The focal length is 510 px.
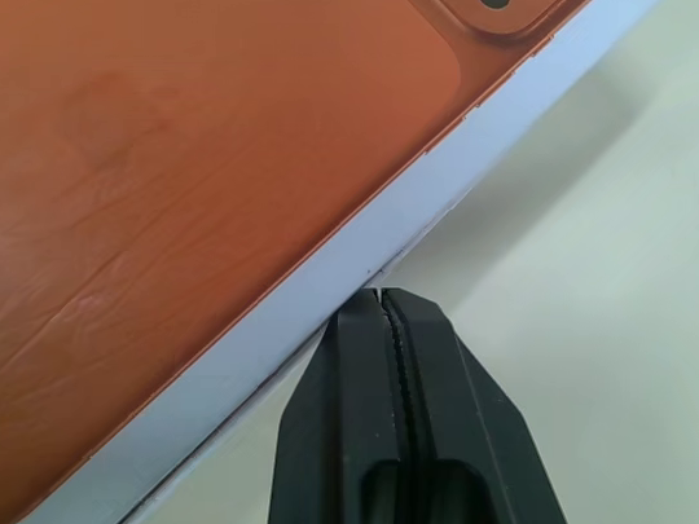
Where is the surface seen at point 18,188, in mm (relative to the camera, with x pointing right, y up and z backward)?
(-55, 12, -83)

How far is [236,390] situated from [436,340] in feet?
0.10

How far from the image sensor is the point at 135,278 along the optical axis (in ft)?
0.27

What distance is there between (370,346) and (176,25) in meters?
0.07

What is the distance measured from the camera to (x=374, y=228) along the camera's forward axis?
0.09m

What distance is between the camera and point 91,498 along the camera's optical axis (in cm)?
7.1

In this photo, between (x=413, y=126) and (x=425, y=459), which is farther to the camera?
(x=413, y=126)

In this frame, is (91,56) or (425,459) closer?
(425,459)

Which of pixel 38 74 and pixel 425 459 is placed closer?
pixel 425 459

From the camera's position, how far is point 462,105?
0.10m

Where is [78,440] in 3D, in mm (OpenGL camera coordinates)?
(-41, -27, -75)

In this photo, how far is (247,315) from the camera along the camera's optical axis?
0.262 feet

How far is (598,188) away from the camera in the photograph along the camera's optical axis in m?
0.16

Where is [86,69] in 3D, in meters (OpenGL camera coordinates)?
(-0.046, 0.034, -0.088)

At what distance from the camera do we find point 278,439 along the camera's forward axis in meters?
0.07

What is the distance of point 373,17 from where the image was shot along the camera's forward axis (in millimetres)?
98

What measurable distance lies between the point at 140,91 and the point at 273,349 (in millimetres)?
52

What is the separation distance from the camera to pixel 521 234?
5.91 inches

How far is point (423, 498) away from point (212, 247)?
0.166 ft

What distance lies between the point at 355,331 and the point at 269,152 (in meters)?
0.04

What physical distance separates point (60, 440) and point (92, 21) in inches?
2.83
